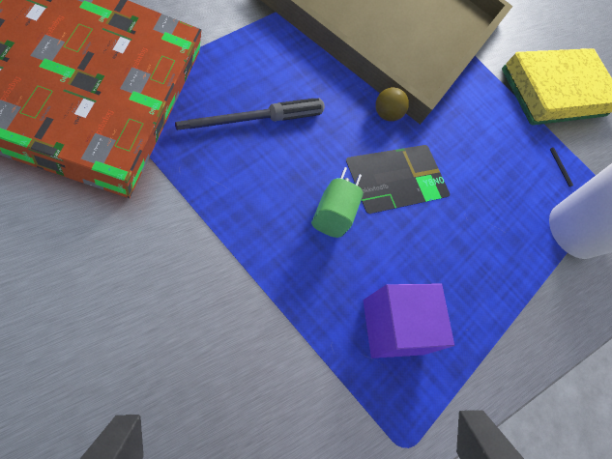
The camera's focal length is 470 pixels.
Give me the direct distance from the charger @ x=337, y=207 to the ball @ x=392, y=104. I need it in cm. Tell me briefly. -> Around 12.6 centimeters.
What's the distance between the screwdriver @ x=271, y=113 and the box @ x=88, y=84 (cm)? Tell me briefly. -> approx 13.6 centimeters
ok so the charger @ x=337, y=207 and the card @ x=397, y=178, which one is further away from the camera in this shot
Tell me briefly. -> The card is further.
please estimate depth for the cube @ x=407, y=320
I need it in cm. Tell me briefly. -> It's about 30.8 centimeters away.
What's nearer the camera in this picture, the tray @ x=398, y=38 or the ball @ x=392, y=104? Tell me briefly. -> The ball is nearer.
